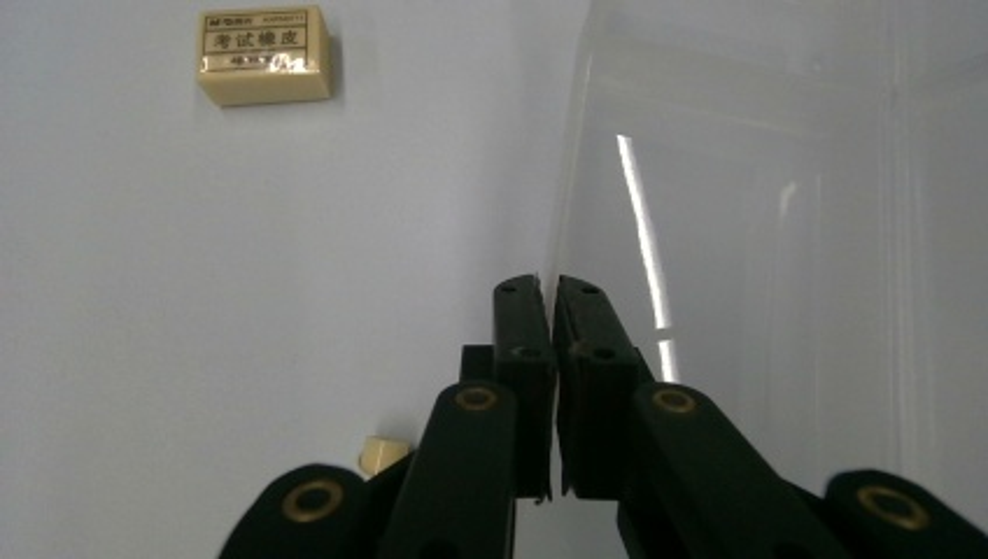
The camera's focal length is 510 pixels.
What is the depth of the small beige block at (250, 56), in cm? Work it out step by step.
Actual span ≈ 3.4 cm
Endpoints: (198, 59), (328, 52)
Span in pixels = √((328 - 198)² + (59 - 52)²) = 130 px
Depth = focal length × actual span / span in pixels = 510 × 3.4 / 130 = 13.3 cm
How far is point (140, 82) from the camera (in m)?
0.14
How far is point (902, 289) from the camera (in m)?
0.11
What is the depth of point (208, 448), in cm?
12.2
